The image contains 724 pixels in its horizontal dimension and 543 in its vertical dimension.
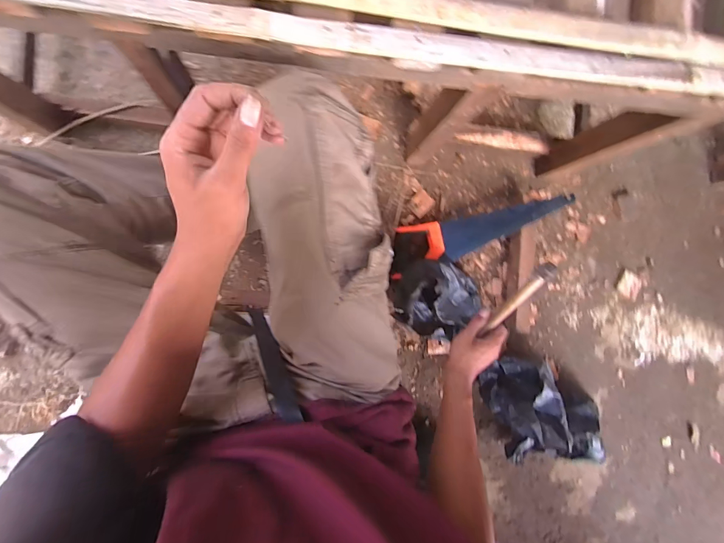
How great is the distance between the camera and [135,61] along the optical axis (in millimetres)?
439

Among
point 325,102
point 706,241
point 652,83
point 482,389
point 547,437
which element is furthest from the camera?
point 706,241

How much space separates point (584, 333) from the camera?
90.0 cm

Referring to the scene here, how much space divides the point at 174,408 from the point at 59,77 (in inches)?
31.17

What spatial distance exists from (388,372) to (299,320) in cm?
13.5

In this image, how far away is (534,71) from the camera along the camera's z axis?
1.359 ft

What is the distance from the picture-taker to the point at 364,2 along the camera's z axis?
38.2cm

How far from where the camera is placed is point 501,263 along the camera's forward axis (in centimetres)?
86.5

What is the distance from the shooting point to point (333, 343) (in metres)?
0.41

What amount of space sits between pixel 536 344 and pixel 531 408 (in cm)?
19.3

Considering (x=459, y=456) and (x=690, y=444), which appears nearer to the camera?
(x=459, y=456)

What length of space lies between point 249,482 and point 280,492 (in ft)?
0.10

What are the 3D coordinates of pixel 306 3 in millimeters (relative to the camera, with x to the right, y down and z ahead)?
(-59, -282, 377)

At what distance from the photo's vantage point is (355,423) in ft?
1.33

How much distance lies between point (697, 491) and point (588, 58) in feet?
3.84

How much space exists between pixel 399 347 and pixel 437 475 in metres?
0.35

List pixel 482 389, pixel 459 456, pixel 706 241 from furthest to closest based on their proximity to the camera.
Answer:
pixel 706 241 > pixel 482 389 > pixel 459 456

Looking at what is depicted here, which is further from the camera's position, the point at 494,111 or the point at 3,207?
the point at 494,111

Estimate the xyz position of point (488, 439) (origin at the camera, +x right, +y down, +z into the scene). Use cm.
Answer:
(30.9, 41.0, 87.2)

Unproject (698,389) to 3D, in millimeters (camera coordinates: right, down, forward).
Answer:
(868, 303, 923)

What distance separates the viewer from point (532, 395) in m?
0.75

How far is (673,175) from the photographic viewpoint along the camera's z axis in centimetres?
93.9

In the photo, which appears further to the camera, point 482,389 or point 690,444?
point 690,444
